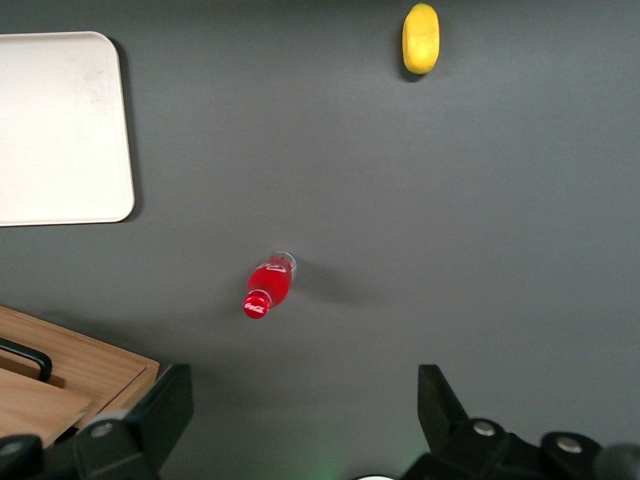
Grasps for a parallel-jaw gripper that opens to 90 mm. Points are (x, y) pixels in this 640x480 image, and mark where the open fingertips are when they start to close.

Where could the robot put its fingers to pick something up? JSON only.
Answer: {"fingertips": [[235, 281], [289, 303]]}

